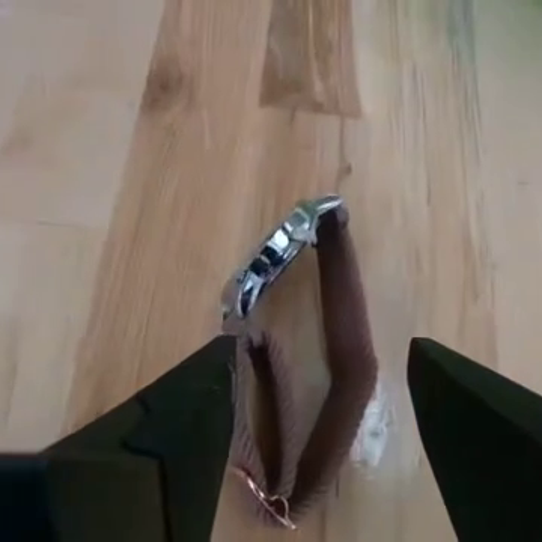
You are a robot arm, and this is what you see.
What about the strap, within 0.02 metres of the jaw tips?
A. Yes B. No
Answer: B
